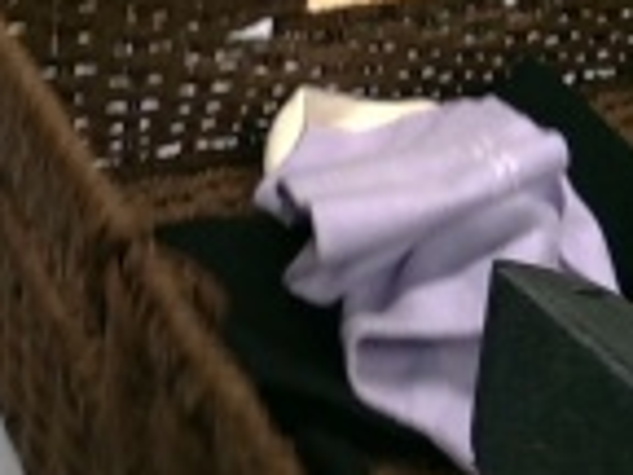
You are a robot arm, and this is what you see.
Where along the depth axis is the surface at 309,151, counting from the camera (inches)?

around 14.5 in

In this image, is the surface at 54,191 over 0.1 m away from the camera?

yes

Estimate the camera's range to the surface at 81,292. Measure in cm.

around 18.9 cm

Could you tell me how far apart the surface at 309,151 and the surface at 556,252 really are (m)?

around 0.095 m

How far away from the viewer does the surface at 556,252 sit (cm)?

around 32.7 cm

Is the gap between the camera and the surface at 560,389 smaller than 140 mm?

yes

